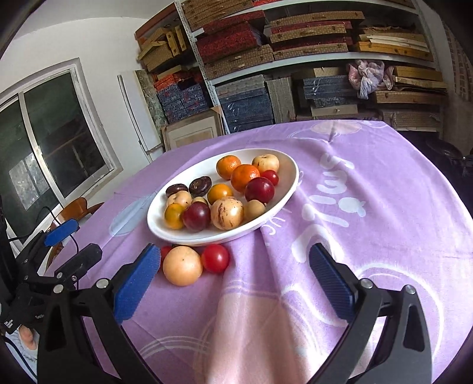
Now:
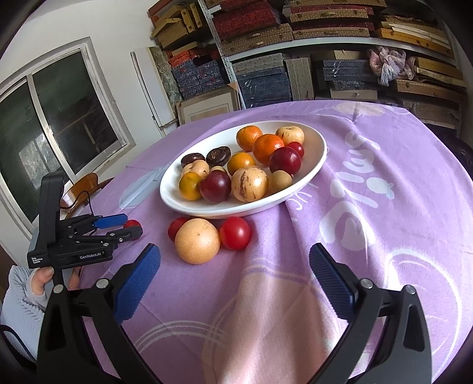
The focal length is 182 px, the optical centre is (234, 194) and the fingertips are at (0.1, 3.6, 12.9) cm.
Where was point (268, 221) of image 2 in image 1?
[244, 247]
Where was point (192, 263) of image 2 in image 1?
[179, 285]
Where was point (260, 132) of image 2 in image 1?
[238, 161]
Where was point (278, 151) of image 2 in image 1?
[253, 181]
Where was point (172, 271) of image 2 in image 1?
[162, 293]
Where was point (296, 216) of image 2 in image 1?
[269, 241]
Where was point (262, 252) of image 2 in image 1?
[238, 275]
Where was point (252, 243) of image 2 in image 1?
[230, 266]
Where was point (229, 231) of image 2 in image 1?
[210, 257]
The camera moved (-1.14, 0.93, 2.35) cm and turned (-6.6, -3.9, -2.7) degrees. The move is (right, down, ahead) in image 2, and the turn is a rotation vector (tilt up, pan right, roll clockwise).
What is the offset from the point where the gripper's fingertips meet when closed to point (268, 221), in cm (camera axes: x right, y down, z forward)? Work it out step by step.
In image 1: (244, 247)
Lens distortion: small
Corrected for the turn = (244, 247) rotated by (6.6, 3.9, 2.7) degrees = (254, 226)
Parallax in x = 254 - 268 = -14 px
Pixels from centre = 254 - 234 = 20 px
Depth = (focal length * move right - pixels from centre * move ahead) / parallax = (182 * (-1.14) - 20 * 2.35) / (-14) = (-207.48 - 47) / (-14) = -254.48 / (-14) = 18.2 cm
Right of the camera = (x - centre x) * depth / focal length = (268 - 234) * 18.2 / 182 = 3.4 cm
Down from the camera = (y - centre y) * depth / focal length = (221 - 194) * 18.2 / 182 = 2.7 cm
From the fingertips = (right, down, depth) - fingertips = (3.4, 2.7, 18.2) - (0.1, 3.6, 12.9) = (3.3, -0.9, 5.3) cm
Between the fingers? no
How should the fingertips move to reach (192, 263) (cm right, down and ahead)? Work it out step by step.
In image 1: (179, 285)
Lens distortion: too large to triangulate
Depth ~ 17.1 cm
Right of the camera ~ -4.2 cm
Down from the camera ~ 6.9 cm
From the fingertips = (right, down, depth) - fingertips = (-4.2, 6.9, 17.1) - (0.1, 3.6, 12.9) = (-4.3, 3.3, 4.2) cm
Between the fingers? no
